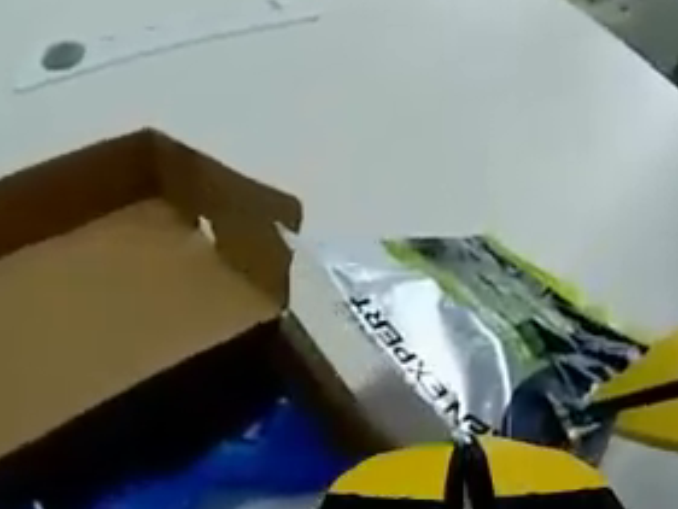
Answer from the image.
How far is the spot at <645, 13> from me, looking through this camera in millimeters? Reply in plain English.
Relative to the camera, the spot at <645, 13> sits at a depth of 2145 millimeters.
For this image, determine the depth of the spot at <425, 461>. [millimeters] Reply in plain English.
Measured from the camera, the spot at <425, 461> is 99 millimeters away.
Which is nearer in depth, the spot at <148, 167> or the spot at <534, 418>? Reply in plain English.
Measured from the camera, the closer of the spot at <148, 167> and the spot at <534, 418> is the spot at <534, 418>.
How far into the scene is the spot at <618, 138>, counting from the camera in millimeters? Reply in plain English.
As far as I can tell, the spot at <618, 138> is 448 millimeters from the camera.
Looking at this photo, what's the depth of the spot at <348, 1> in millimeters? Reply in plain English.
The camera sees the spot at <348, 1> at a depth of 496 millimeters.
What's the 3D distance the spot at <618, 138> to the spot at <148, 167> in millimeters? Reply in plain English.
The distance separating the spot at <618, 138> and the spot at <148, 167> is roughly 431 millimeters.
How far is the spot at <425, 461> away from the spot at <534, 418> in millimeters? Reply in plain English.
The real-world distance between the spot at <425, 461> and the spot at <534, 418> is approximately 64 millimeters.
